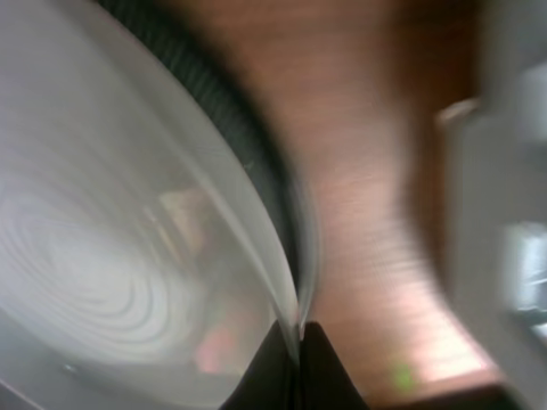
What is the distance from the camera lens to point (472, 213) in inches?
7.82

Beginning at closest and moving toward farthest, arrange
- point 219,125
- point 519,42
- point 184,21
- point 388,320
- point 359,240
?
point 519,42
point 184,21
point 219,125
point 359,240
point 388,320

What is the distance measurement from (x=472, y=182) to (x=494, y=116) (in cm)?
4.2

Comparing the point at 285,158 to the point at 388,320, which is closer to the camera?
the point at 285,158

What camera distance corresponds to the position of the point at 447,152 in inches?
8.20

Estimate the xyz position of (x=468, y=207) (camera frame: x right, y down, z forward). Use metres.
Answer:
(0.110, 0.002, 0.201)

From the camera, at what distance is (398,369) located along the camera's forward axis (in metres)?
0.302

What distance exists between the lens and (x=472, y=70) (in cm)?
18.7

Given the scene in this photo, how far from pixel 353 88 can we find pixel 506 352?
16.8cm

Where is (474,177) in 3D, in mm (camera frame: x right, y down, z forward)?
(106, -15, 187)

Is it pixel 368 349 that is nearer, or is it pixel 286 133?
pixel 286 133

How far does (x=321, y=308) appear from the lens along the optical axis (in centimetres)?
26.1

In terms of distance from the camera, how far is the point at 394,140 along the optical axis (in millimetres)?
204

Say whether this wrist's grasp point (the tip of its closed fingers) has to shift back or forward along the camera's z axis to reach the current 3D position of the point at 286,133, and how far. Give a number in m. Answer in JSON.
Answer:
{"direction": "forward", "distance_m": 0.104}

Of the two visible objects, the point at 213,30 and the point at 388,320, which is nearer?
the point at 213,30

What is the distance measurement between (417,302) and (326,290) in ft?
0.234

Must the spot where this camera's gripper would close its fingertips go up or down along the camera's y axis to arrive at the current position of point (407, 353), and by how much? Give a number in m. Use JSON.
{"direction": "down", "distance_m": 0.086}

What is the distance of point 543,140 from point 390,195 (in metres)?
0.092

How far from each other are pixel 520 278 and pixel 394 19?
0.455 feet

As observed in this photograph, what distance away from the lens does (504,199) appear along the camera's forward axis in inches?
6.61

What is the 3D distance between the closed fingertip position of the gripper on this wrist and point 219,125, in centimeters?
12.8

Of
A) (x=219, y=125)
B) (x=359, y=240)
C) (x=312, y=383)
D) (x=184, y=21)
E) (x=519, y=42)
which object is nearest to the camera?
(x=312, y=383)

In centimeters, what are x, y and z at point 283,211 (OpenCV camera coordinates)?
(0.6, 0.4, 21.8)

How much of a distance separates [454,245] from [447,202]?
0.030m

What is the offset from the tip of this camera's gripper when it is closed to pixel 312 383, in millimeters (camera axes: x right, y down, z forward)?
(1, -4, -32)

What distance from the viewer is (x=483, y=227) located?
0.623ft

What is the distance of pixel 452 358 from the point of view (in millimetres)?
301
